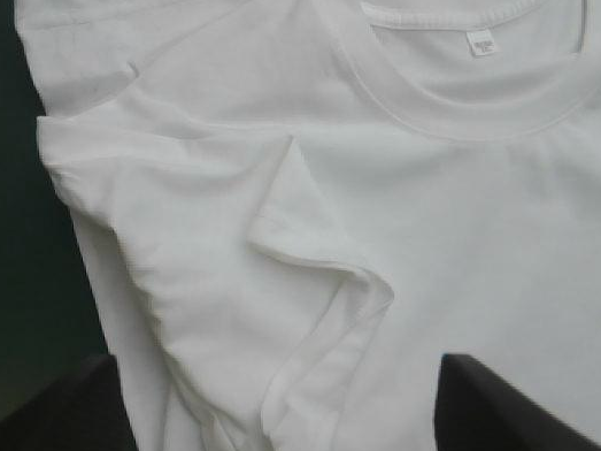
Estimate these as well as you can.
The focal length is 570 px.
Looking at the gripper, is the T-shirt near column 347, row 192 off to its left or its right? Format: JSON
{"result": "right"}

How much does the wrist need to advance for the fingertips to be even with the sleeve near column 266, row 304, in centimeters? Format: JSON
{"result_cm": 16.8}

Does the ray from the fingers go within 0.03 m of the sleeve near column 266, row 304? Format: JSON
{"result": false}

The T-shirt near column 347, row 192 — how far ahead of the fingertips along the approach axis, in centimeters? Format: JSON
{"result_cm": 19.9}

